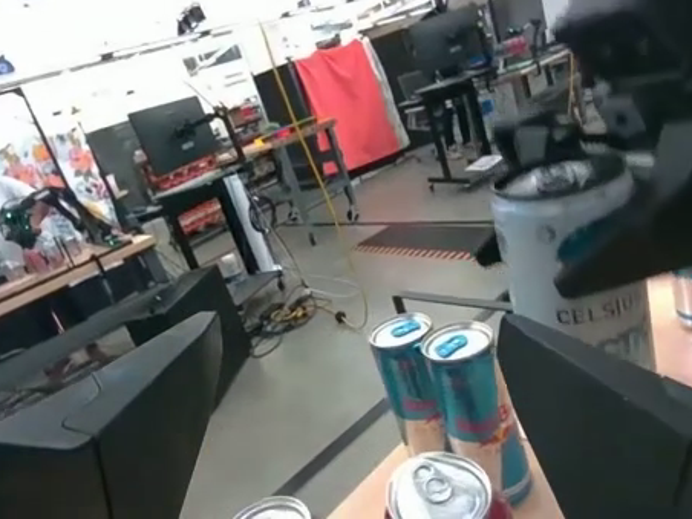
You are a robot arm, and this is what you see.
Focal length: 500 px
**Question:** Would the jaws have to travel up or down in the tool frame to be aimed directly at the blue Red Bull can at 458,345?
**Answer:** You'd move down.

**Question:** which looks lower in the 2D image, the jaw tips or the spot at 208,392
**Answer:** The spot at 208,392 is lower in the 2D image.

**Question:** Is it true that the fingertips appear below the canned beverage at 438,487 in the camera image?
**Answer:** Nope.

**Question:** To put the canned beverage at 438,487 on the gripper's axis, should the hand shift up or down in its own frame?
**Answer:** You'd move down.

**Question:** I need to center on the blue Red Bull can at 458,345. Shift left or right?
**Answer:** Hmm, right.

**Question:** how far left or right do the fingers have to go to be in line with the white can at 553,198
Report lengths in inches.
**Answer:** Just about 3.4 in to the right.

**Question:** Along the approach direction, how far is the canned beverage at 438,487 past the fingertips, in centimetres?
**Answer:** 9.7 cm ahead.

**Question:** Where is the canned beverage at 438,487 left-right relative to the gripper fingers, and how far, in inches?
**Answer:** Something like 2.0 in to the right.

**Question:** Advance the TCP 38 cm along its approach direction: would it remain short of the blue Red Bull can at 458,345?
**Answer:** nope

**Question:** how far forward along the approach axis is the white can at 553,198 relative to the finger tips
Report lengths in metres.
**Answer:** 0.101 m along the approach axis.

